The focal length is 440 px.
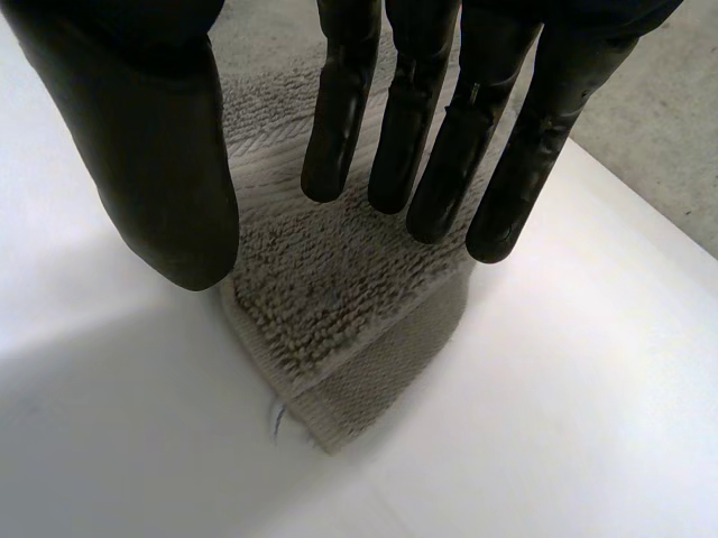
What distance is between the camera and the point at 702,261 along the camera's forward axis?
1.459 ft

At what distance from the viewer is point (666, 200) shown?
0.503 meters

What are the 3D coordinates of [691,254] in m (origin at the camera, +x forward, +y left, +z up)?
(0.446, -0.343, 0.011)

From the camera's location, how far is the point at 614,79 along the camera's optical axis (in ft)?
1.640

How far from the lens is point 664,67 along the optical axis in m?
0.471

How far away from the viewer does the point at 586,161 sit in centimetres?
49.6

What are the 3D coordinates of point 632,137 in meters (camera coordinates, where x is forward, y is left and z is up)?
(0.506, -0.320, 0.148)

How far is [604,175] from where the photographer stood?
0.496 meters

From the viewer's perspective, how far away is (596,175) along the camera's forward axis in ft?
1.571

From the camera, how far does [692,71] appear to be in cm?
45.9

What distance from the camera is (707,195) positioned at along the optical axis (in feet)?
1.573
